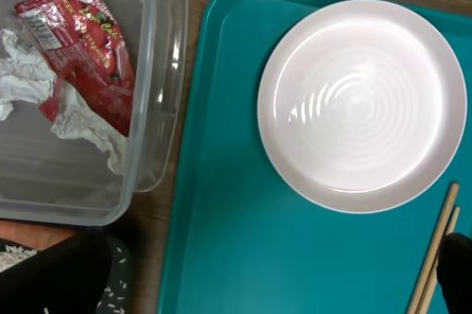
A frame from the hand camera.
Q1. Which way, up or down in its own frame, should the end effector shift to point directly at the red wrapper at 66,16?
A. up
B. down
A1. A

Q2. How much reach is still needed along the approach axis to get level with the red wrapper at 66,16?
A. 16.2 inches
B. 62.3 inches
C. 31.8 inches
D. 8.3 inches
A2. D

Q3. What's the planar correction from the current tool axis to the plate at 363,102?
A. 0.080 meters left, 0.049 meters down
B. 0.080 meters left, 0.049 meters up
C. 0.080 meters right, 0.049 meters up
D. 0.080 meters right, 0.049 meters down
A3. D

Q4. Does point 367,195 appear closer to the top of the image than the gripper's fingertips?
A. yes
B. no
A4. A

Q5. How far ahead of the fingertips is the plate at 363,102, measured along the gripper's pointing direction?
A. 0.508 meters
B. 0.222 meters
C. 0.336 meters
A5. B

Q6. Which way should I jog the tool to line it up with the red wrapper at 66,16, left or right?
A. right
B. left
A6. B

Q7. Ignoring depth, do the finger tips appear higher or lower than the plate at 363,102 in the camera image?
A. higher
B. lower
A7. B

